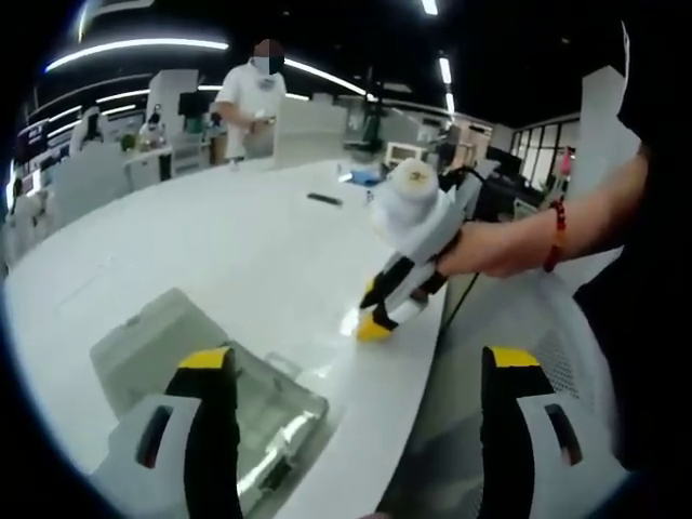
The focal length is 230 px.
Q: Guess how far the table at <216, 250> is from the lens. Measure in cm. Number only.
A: 38.5
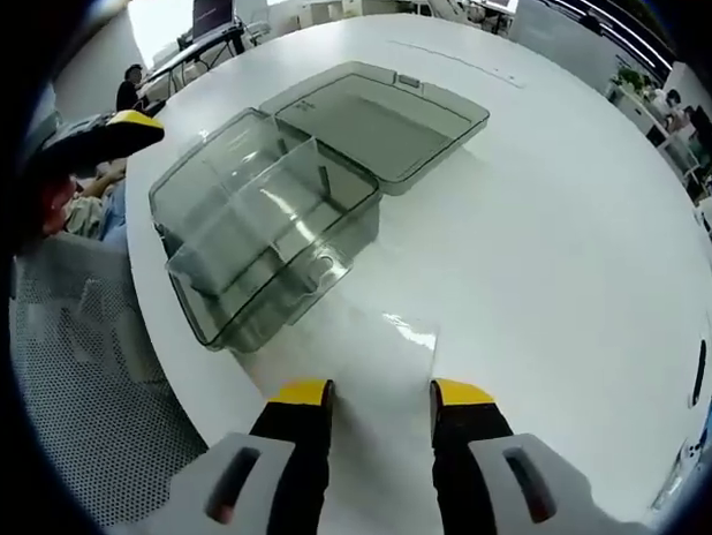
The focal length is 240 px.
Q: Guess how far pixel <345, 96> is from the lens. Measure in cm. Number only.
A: 18.3
